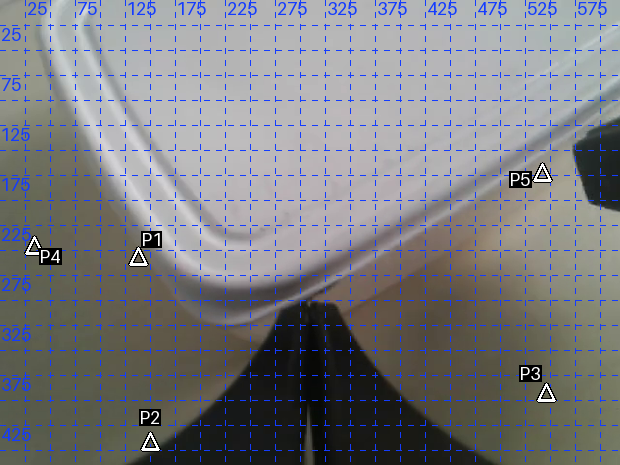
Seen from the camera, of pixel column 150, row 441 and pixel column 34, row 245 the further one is pixel column 34, row 245.
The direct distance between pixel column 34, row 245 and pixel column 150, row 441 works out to 8.5 centimeters.
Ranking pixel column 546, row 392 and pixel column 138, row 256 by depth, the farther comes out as pixel column 138, row 256.
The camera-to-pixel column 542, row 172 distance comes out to 18.8 centimeters.
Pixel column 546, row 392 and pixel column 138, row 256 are 14.3 centimeters apart.
